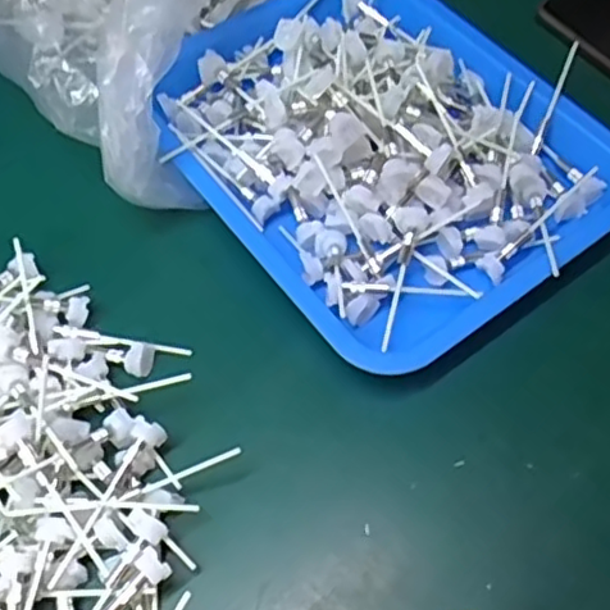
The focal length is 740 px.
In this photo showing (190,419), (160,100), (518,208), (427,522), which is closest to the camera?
(427,522)

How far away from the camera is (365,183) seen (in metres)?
0.42

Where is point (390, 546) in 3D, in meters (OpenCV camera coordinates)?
(0.041, 0.117, 0.353)

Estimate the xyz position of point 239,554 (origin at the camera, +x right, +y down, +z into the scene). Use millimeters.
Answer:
(-32, 121, 356)

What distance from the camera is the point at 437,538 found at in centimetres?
35.4

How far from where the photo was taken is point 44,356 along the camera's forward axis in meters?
0.40

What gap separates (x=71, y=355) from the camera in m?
0.41

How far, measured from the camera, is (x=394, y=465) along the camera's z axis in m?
0.37

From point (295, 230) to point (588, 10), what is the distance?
0.33 metres

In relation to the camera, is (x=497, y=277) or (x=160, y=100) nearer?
(x=497, y=277)

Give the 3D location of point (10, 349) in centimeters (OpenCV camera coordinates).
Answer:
(-15.3, 2.3, 39.1)

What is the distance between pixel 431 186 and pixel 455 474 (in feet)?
0.53

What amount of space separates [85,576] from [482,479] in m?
0.20

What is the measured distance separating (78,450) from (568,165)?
1.097 feet

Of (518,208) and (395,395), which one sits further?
(518,208)

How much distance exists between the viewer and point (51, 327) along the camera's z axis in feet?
1.36

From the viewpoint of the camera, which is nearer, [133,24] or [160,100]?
[133,24]

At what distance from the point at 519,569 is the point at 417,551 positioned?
0.05 meters

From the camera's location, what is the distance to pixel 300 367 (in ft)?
1.31

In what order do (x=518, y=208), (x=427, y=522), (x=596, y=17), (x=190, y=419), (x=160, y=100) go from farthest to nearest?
1. (x=596, y=17)
2. (x=160, y=100)
3. (x=518, y=208)
4. (x=190, y=419)
5. (x=427, y=522)

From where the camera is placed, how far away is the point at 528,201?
0.44 meters

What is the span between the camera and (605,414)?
39.2 centimetres

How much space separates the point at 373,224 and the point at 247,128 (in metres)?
0.12
